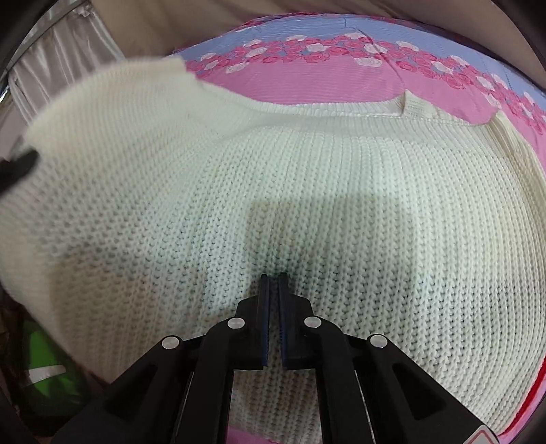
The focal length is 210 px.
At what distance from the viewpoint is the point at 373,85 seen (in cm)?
17.0

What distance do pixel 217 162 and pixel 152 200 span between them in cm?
5.5

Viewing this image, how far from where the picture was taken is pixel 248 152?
0.490 feet

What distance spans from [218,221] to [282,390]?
0.11 metres

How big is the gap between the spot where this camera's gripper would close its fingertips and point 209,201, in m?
0.07

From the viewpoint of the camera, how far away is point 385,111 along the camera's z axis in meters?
0.15

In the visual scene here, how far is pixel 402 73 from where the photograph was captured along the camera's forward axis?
0.17 meters

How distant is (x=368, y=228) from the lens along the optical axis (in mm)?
111

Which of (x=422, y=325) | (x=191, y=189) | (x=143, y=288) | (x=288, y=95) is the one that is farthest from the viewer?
(x=288, y=95)

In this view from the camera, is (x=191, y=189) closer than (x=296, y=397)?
No

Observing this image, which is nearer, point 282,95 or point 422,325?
point 422,325

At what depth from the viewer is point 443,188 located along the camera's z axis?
4.10 inches

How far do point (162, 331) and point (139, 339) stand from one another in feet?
0.06

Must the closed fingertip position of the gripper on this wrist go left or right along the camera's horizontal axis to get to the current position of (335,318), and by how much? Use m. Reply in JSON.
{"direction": "right", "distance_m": 0.032}

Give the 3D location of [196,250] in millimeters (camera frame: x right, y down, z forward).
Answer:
(-46, 12, 121)

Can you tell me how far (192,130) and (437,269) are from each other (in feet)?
0.69

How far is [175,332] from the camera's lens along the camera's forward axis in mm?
105

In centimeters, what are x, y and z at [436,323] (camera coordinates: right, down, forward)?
(9.1, 5.2, 8.2)

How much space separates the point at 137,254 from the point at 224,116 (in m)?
0.15

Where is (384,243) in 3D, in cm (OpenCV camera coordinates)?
(6.2, 0.7, 10.6)

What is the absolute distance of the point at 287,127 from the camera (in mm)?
159

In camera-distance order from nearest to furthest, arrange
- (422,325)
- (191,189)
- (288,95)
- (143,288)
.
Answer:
1. (422,325)
2. (143,288)
3. (191,189)
4. (288,95)

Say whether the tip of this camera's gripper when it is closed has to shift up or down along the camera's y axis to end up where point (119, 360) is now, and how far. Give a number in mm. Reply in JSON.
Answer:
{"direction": "down", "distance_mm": 45}

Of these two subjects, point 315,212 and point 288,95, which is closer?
point 315,212

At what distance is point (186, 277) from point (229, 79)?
27.3 centimetres

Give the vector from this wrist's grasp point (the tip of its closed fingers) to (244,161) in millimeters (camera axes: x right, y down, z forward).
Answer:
(-22, -86, 16)

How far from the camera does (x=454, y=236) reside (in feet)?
0.30
